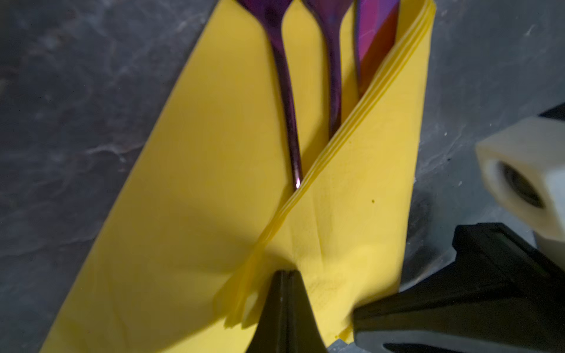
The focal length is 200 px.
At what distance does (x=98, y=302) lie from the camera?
0.213 feet

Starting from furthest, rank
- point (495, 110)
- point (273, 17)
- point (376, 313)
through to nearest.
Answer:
point (495, 110) > point (376, 313) > point (273, 17)

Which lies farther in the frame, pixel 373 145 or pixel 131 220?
pixel 373 145

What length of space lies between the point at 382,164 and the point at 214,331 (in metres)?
0.104

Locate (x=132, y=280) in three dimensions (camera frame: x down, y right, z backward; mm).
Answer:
(35, -53, -68)

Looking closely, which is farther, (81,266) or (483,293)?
(483,293)

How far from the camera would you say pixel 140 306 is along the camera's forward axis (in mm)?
71

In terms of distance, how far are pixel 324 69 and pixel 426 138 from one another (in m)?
0.078

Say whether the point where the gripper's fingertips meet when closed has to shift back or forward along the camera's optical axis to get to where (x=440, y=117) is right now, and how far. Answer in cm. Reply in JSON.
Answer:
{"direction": "forward", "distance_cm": 1.7}

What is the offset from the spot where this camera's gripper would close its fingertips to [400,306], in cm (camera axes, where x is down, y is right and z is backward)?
(1.8, 6.3, -1.3)

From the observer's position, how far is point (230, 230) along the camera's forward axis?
0.077m

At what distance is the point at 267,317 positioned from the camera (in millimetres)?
68

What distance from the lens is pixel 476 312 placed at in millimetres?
91

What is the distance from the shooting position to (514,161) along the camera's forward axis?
2.96 inches

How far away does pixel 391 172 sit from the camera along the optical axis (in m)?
0.098

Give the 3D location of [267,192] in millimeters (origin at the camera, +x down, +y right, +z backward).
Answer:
(8, -7, -78)

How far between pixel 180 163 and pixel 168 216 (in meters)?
0.018

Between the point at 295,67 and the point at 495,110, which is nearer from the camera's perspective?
the point at 295,67

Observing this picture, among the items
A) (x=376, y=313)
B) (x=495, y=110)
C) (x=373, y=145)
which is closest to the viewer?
(x=373, y=145)

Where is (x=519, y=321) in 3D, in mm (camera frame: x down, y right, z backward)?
(59, 98, -83)

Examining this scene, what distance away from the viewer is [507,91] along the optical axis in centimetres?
13.1

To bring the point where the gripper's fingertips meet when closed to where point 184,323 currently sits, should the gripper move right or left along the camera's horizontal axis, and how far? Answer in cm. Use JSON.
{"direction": "left", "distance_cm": 4.1}

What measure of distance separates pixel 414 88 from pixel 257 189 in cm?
8.2

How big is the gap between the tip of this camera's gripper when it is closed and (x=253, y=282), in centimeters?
1.6

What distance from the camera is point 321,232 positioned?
9.1 cm

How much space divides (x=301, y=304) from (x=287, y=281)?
1.4 cm

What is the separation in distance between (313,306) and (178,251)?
73 millimetres
